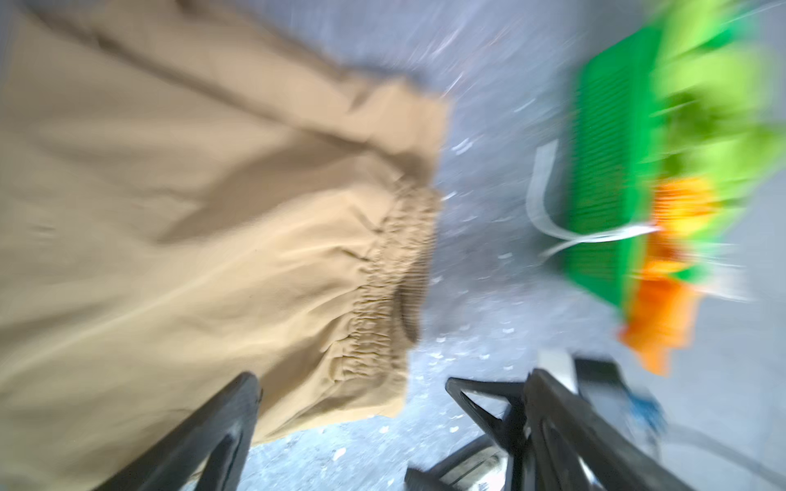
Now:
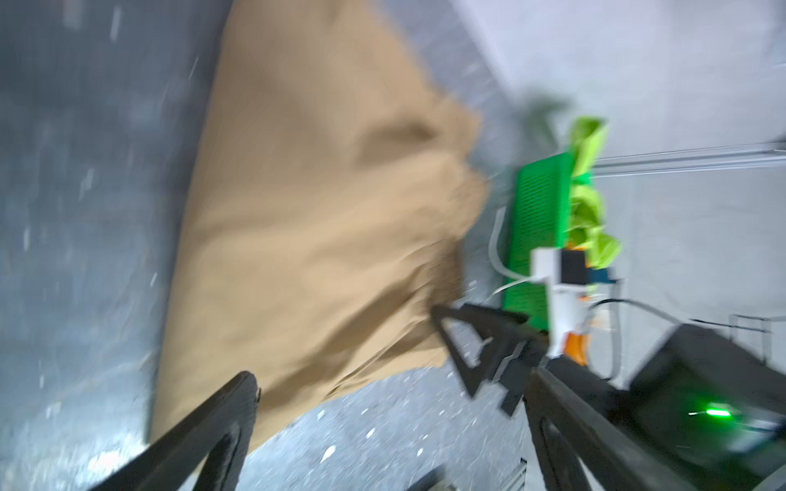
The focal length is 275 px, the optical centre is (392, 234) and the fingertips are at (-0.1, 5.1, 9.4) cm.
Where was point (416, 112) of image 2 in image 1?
[325, 125]
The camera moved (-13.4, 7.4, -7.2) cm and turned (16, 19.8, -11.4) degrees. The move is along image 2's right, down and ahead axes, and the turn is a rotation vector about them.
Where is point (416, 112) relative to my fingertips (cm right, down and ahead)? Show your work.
Match in image 1: (325, 125)
Lens distortion: small
With the camera's turn undone = (325, 125) rotated by (-16, -19.8, 11.4) degrees = (239, 177)
Parallax in x = 239 - 416 = -177 px
Pixels from centre = 239 - 392 = -153 px
Depth = (focal length · move right - pixels from centre · move ahead) / parallax = (275 · (-13.4) - (-153) · (-7.2)) / (-177) = (-3685 - 1101.6) / (-177) = -4786.6 / (-177) = 27.0 cm
Right of the camera ≈ 2.4 cm
Down from the camera ≈ -11.2 cm
Offset = (right, down, depth) - fingertips = (2.4, -11.2, 27.0) - (-0.1, 5.1, 9.4) = (2.5, -16.3, 17.6) cm
Is that point where the fingertips would close? no
